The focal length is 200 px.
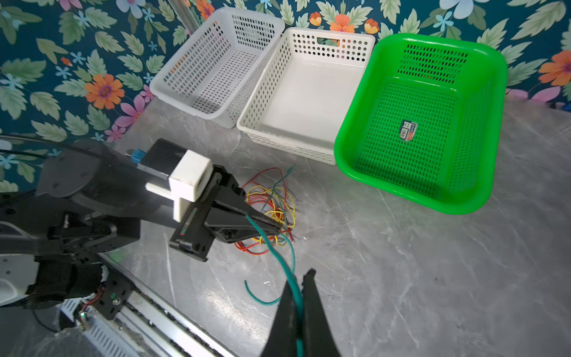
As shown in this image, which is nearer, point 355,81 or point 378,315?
point 378,315

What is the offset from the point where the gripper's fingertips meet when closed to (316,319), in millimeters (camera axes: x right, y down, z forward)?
(7, -5, -29)

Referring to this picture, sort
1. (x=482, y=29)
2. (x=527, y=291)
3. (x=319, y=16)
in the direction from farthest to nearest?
(x=319, y=16) > (x=482, y=29) > (x=527, y=291)

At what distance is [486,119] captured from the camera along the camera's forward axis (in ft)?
1.258

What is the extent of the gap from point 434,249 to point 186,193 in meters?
0.438

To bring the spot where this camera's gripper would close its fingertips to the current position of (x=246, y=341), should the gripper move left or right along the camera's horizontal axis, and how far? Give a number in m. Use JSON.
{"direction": "left", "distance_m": 0.093}

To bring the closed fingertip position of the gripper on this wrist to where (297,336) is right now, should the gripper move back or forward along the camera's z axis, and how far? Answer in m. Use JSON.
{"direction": "back", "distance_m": 0.029}

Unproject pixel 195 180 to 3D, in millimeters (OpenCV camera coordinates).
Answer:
(-84, 5, 168)

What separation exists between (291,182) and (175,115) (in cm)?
47.9

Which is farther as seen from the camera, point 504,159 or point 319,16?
point 319,16

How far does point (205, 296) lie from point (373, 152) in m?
0.487

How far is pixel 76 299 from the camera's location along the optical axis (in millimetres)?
452

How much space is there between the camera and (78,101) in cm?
58.6

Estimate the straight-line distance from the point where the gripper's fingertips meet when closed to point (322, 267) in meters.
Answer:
0.345

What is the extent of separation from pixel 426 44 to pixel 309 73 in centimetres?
30.6

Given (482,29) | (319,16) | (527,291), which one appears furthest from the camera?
(319,16)

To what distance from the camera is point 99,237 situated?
231 mm

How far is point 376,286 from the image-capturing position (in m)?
0.382

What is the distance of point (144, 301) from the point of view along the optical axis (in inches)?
17.62

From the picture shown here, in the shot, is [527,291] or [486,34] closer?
[527,291]

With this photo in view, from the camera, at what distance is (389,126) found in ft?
1.639

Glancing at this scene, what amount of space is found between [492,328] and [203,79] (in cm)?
89.0

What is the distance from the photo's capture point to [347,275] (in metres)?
0.397

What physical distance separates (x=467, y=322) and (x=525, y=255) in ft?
0.515

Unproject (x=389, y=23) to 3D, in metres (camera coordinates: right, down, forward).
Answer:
(0.228, -0.340, 0.483)

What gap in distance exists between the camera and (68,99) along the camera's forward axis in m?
0.566

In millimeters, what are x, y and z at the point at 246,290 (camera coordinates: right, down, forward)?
(-102, 230, 420)
